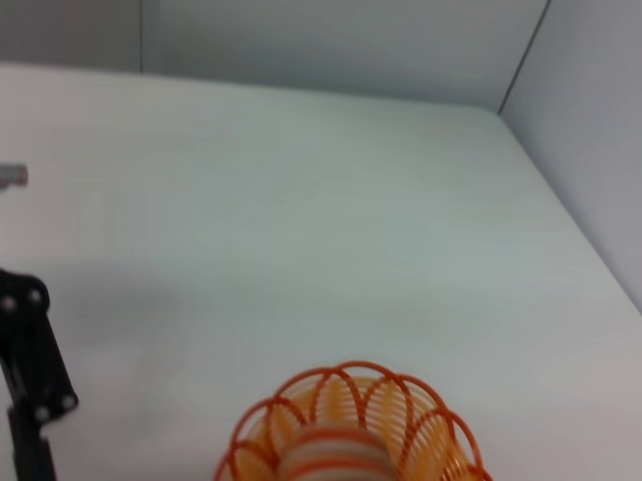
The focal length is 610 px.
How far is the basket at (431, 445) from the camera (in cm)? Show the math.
Actual span ≈ 13.5 cm
Opposite edges: (239, 421), (462, 421)
Span in pixels = 462 - 239 = 223 px
Depth = focal length · actual span / span in pixels = 610 · 13.5 / 223 = 36.9 cm
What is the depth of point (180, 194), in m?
0.491
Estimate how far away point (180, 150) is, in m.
0.536
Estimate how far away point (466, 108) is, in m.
0.697
